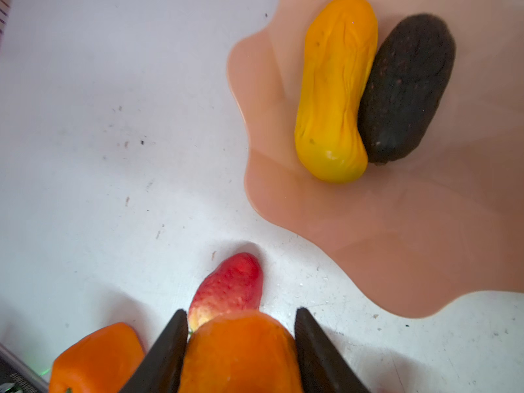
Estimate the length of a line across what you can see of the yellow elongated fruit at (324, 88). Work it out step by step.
Physical size ≈ 4.0 cm
Edges: (301, 87), (362, 92)
Apparent size = sqrt((362 - 301)^2 + (92 - 87)^2) = 61 px
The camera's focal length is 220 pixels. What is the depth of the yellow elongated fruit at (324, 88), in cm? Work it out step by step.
Depth = focal length * physical size / apparent size = 220 * 4.0 / 61 = 14.4 cm
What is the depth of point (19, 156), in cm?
32.2
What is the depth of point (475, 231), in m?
0.14
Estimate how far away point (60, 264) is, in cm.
28.2
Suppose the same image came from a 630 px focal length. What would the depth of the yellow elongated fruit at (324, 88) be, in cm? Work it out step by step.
Depth = focal length * physical size / apparent size = 630 * 4.0 / 61 = 41.3 cm
